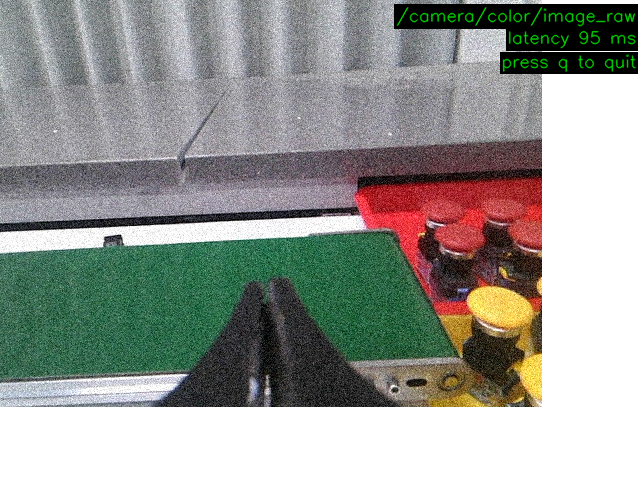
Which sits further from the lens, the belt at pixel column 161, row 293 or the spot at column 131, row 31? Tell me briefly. The farther one is the spot at column 131, row 31.
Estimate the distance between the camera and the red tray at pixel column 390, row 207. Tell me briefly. Close to 0.561 meters.
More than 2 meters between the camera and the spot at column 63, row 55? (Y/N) N
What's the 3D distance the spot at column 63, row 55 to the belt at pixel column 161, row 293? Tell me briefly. Around 0.979 meters, point to point.
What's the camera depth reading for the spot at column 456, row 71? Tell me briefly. Maybe 0.948 meters.
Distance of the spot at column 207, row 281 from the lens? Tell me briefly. Around 0.339 meters.
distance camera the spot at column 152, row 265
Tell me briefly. Around 0.363 meters.
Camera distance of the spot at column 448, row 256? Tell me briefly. 0.359 meters.
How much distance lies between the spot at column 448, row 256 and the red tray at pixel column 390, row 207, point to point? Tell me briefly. Somewhere around 0.206 meters.
